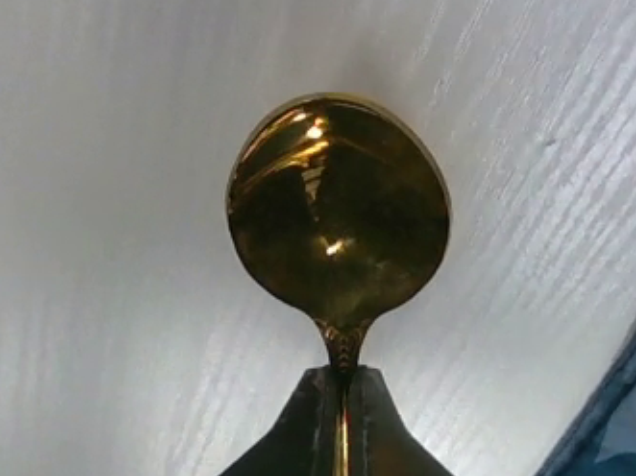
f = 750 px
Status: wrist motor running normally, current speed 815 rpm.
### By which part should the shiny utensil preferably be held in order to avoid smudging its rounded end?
By its slender handle.

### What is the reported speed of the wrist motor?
815 rpm.

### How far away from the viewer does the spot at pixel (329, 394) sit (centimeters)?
12.7 cm

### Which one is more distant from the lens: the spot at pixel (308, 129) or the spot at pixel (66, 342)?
the spot at pixel (66, 342)

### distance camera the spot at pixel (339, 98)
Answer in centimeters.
12.4 cm

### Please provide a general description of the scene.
A shiny gold-coloured spoon with a rounded bowl is seen above a pale surface with a wood-like grain. Dark gripper fingers are visible at the bottom around its handle. Part of a blue item appears in the lower right corner.

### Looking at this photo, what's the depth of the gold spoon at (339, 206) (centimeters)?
12.3 cm

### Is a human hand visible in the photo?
No, there is no human hand visible in the photo.

